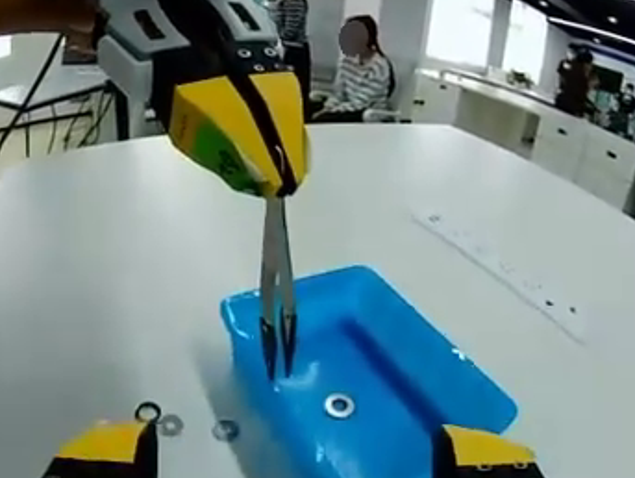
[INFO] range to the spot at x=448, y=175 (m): 0.71
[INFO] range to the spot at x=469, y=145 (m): 0.96
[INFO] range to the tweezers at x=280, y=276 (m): 0.15
